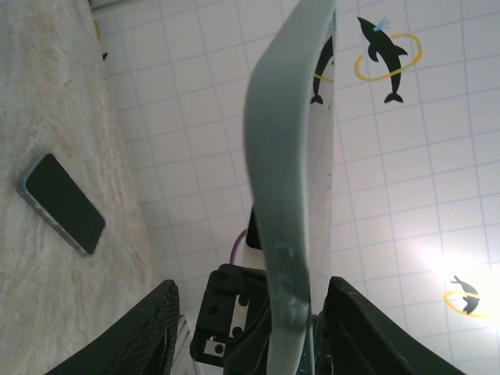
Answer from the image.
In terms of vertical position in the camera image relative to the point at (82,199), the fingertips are further down.
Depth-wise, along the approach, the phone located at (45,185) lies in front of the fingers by 26.9 cm.
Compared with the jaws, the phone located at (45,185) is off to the left.
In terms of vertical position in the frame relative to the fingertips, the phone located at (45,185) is further up.
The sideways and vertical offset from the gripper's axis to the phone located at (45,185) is 25.8 cm left and 9.8 cm down.
